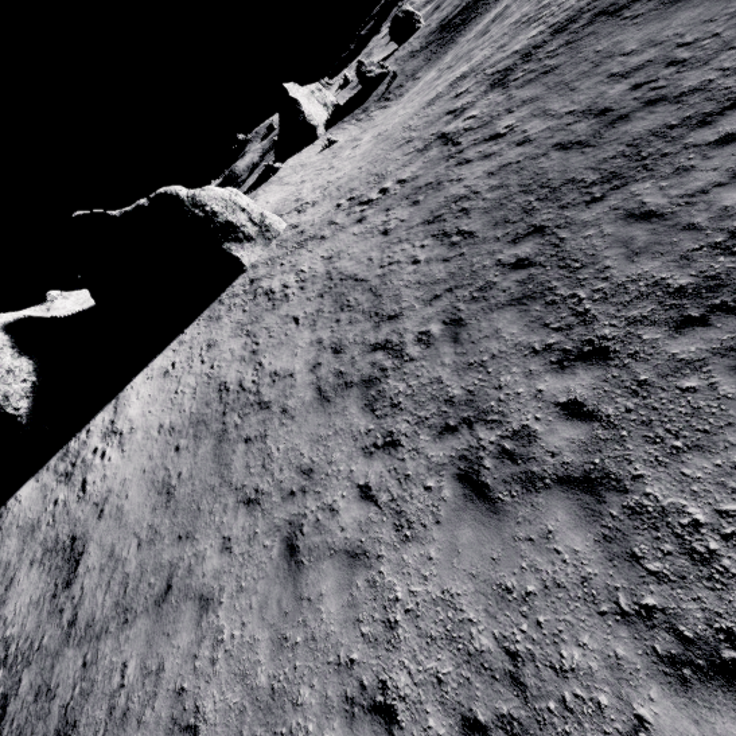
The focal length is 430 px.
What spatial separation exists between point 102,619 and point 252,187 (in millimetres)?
54043

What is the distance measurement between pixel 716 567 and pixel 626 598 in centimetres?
94

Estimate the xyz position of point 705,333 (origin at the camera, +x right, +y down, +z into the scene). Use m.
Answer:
(4.60, -0.48, 5.59)

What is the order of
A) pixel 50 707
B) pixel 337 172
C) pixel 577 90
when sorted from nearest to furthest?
pixel 50 707 → pixel 577 90 → pixel 337 172

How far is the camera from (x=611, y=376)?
6205mm

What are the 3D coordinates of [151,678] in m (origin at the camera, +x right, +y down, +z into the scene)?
(-4.32, 6.21, 9.24)

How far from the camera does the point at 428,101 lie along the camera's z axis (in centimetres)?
2512

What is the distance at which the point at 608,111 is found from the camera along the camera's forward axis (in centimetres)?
1030

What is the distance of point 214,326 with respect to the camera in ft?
69.7

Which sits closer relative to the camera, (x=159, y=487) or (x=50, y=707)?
(x=50, y=707)

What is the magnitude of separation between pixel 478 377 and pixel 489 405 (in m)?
0.76

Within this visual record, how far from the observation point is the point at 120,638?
10.8m

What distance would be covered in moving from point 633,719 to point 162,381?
20447mm

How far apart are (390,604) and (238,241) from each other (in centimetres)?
2223

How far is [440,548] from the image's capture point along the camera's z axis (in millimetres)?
6586

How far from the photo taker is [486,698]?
505 centimetres

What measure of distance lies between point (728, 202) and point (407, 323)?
672 centimetres

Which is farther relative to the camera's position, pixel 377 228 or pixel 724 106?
pixel 377 228

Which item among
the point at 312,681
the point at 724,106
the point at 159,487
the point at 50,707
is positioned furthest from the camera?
the point at 159,487

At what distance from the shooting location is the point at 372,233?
16.4m

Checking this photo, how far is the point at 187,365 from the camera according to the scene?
19.9 m

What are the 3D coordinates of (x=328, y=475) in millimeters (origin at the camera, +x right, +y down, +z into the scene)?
(-810, 2273, 9392)

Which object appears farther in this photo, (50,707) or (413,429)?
(50,707)
